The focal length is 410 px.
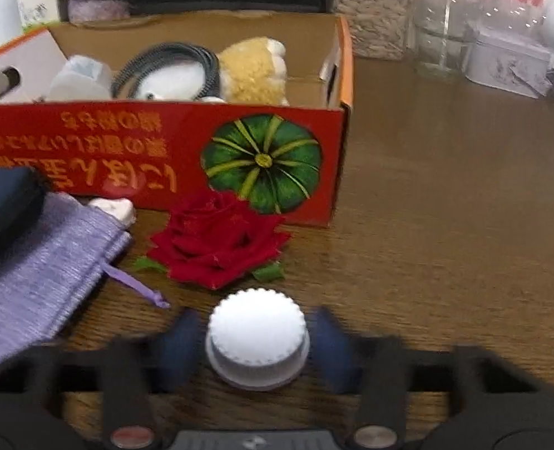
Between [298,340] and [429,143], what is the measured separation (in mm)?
233

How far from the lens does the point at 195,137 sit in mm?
196

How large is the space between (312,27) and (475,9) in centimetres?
24.2

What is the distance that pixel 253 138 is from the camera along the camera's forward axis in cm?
19.2

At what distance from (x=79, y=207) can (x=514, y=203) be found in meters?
0.272

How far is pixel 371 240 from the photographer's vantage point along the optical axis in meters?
0.221

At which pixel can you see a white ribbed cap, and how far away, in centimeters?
(258,337), 13.7 centimeters

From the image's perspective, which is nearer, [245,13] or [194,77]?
[194,77]

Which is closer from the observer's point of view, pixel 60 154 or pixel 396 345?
pixel 396 345

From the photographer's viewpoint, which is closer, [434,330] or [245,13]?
[434,330]

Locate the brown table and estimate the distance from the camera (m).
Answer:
[450,234], 0.226 m

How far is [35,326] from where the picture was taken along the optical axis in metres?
0.148

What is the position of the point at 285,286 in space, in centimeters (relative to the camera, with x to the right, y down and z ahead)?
(0.4, 2.9, 19.5)

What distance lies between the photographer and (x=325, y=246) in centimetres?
21.7

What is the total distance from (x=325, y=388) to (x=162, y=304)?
8.1cm

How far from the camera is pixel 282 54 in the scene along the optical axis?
0.328 m

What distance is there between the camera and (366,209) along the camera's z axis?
0.242 m

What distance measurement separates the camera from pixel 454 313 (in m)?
0.182

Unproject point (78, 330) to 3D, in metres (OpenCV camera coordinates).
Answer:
(-0.089, 0.048, 0.166)
